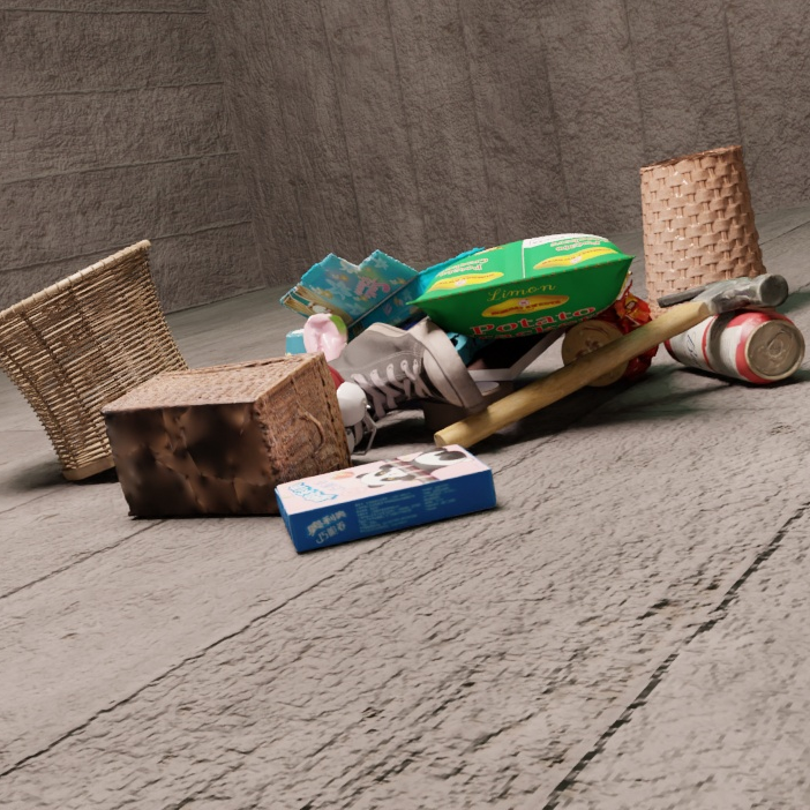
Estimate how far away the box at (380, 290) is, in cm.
121.7
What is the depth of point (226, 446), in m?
0.887
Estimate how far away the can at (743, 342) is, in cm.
102.7
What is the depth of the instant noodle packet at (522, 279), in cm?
102.3
